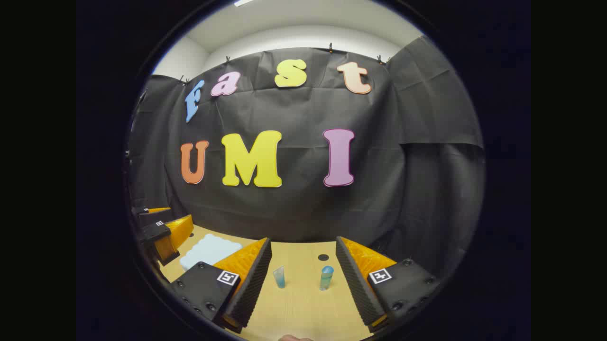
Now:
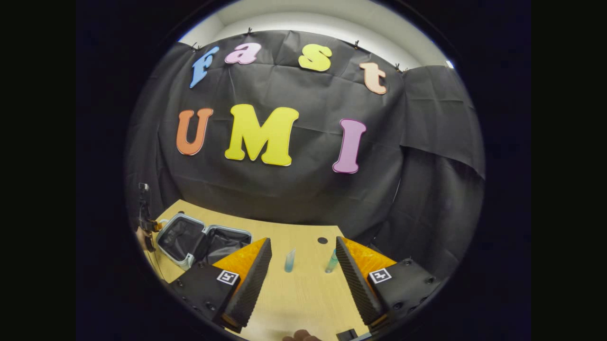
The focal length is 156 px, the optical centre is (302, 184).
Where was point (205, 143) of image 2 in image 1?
[205, 172]
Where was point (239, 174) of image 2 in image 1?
[238, 199]
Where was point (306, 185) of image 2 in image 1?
[301, 203]
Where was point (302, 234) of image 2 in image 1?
[303, 253]
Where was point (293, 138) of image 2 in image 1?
[280, 158]
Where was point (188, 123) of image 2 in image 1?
[190, 155]
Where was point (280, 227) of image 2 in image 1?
[280, 246]
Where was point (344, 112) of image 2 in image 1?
[328, 123]
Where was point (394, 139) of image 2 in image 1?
[391, 138]
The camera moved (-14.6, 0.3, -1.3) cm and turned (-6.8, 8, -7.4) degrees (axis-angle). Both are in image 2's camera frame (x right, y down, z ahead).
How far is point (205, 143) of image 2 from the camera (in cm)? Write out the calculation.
In image 1: (205, 172)
Lens distortion: too large to triangulate
Depth ≈ 74.6 cm
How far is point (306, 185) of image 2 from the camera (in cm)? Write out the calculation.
In image 1: (301, 203)
Lens distortion: small
Corrected for the turn = (301, 203) rotated by (6.8, -8, 7.4) degrees = (278, 183)
Parallax in x = 278 - 306 = -28 px
Pixels from centre = 278 - 302 = -24 px
Depth = (focal length × move right - pixels from centre × move ahead) / parallax = (156 × (-14.6) - (-24) × (-1.3)) / (-28) = (-2277.6 - 31.2) / (-28) = -2308.8 / (-28) = 82.5 cm
